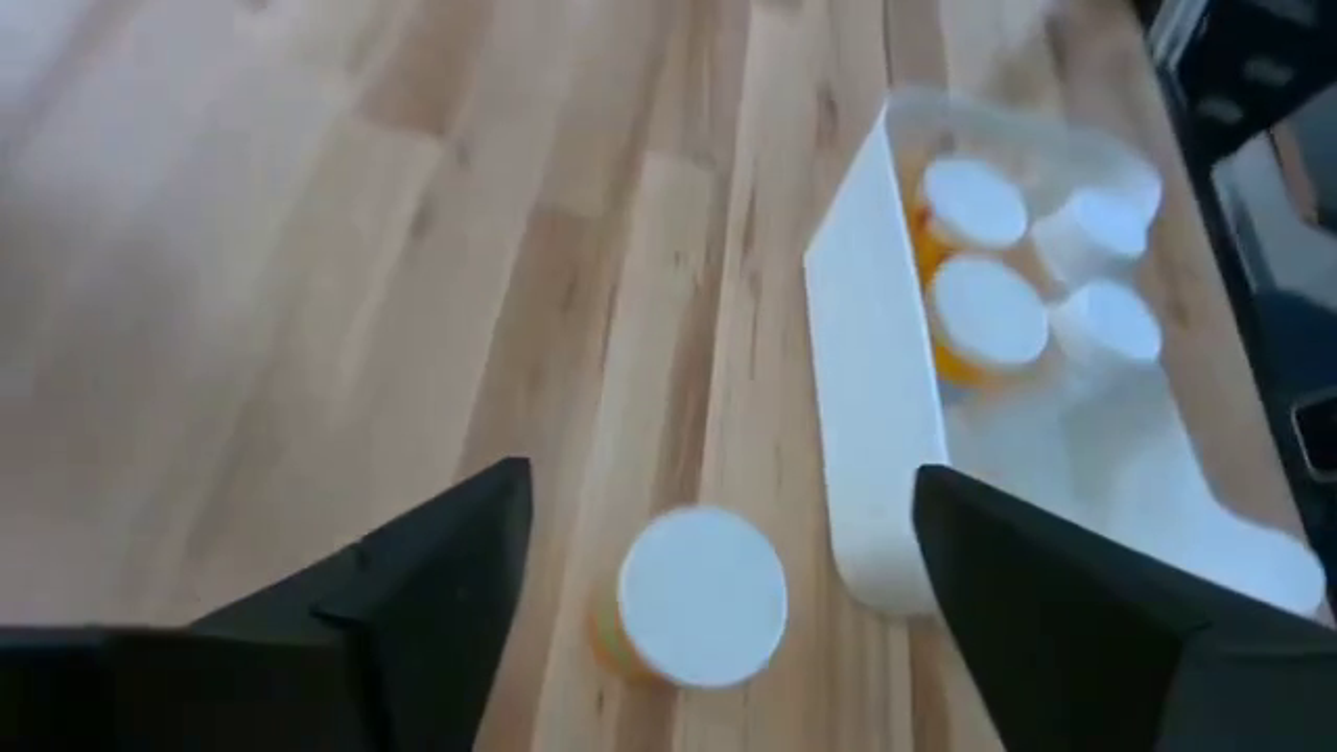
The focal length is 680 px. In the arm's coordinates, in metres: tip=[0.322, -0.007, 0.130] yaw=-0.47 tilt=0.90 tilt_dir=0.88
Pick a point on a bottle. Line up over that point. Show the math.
Bottle: at (700, 596)
Spot straight below the gripper: (635, 600)
Gap right in the image ≈ 0.018 m
Gap up in the image ≈ 0.002 m
Image right, in the arm's axes = (cos(yaw), sin(yaw)) = (cos(-0.47), sin(-0.47)) = (0.892, -0.453)
Image up, in the arm's axes = (-sin(yaw), cos(yaw)) = (0.453, 0.892)
Move = gap right * image right + gap up * image up = 0.018 * (0.892, -0.453) + 0.002 * (0.453, 0.892) = (0.017, -0.006) m
New position = tip + move = (0.322, -0.007) + (0.017, -0.006) = (0.339, -0.013) m
Length of the move = sqrt(0.017^2 + (-0.006)^2) = 0.018 m
Already lined up (within 0.02 m)? 0.018 < 0.02, so yes
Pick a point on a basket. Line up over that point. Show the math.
Basket: at (868, 418)
Spot straight below the gripper: (635, 600)
Gap right in the image ≈ 0.089 m
Gap up in the image ≈ 0.073 m
Image right, in the arm's axes = (cos(yaw), sin(yaw)) = (cos(-0.47), sin(-0.47)) = (0.892, -0.453)
Image up, in the arm's axes = (-sin(yaw), cos(yaw)) = (0.453, 0.892)
Move = gap right * image right + gap up * image up = 0.089 * (0.892, -0.453) + 0.073 * (0.453, 0.892) = (0.112, 0.025) m
New position = tip + move = (0.322, -0.007) + (0.112, 0.025) = (0.434, 0.018) m
Length of the move = sqrt(0.112^2 + 0.025^2) = 0.115 m
Already lined up (within 0.02 m)? 0.115 >= 0.02, so no
